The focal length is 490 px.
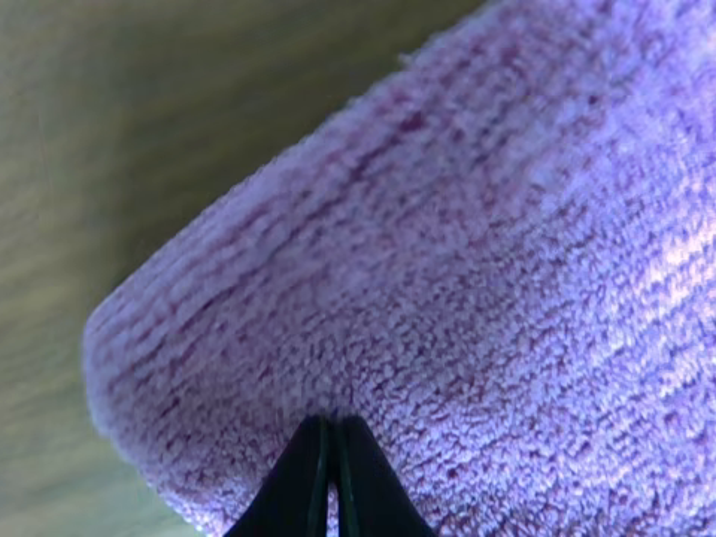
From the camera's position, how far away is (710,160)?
0.089 meters

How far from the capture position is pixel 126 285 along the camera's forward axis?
8.9 centimetres

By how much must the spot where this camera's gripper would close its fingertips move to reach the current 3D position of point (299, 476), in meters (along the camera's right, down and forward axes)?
(-0.002, -0.004, -0.027)

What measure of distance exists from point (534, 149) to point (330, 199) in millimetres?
37

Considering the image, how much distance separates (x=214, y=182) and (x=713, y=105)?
8.8 centimetres

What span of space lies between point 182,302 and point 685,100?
0.316 feet

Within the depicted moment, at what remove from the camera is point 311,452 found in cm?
7.6

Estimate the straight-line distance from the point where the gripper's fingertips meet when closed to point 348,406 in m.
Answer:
0.008

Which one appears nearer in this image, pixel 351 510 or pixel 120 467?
pixel 351 510

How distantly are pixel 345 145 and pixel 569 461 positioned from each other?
7.8 centimetres

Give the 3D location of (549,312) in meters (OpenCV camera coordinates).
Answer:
(0.036, 0.008, 0.094)

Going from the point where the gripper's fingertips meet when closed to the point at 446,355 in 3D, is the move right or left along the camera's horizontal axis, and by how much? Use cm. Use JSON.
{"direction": "right", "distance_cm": 2.4}

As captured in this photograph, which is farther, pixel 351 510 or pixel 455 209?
pixel 455 209

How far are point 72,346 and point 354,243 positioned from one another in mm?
58

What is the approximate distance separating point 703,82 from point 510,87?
32 mm

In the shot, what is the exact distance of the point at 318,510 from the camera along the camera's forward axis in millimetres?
66

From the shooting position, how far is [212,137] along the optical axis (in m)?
0.083

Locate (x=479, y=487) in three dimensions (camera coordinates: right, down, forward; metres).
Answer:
(0.025, 0.045, 0.101)

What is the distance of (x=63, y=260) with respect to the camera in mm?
87

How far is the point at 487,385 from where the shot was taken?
0.097 m

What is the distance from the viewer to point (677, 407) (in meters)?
0.100

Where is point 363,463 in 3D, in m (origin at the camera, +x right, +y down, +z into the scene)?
(0.001, 0.029, 0.073)

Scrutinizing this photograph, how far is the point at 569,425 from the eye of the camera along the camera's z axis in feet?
0.326

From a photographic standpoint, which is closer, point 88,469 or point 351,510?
point 351,510
